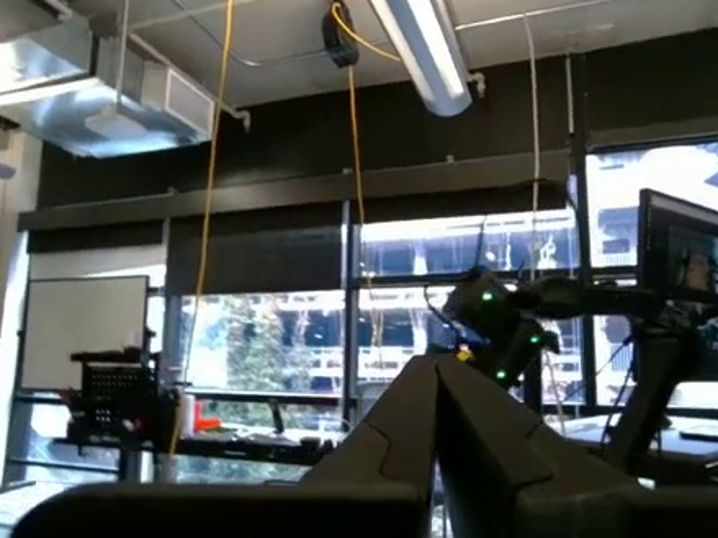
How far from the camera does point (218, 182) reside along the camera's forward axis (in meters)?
3.65

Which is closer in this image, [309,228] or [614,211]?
[614,211]

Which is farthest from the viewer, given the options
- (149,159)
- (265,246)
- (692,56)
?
(149,159)

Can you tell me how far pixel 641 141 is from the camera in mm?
2813

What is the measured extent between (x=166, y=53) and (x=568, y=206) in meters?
2.49

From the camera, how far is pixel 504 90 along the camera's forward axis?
3.11 m

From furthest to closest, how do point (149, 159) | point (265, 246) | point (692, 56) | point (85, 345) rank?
point (149, 159), point (265, 246), point (85, 345), point (692, 56)

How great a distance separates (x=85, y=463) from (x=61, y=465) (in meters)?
0.21

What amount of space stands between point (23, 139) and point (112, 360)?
2532 mm

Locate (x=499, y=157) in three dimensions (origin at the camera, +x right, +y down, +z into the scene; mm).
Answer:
(820, -645, 3063)

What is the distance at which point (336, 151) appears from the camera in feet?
11.19

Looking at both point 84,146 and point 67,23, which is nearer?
point 67,23

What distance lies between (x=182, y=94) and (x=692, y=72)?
2.88m

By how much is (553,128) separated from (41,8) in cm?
262.9

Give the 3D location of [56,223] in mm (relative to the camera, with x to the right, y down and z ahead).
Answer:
(-2191, -330, 3923)

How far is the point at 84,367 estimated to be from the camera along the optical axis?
7.879 feet

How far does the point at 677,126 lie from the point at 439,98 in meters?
1.32

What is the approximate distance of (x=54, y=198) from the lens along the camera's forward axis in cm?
404.4

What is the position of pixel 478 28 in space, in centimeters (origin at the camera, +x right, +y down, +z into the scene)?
(64.3, -128.9, 284.2)

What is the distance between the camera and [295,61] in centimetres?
318.9

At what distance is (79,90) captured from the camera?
2.99m

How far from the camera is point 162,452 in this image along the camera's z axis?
2.23 meters

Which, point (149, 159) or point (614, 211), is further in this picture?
point (149, 159)
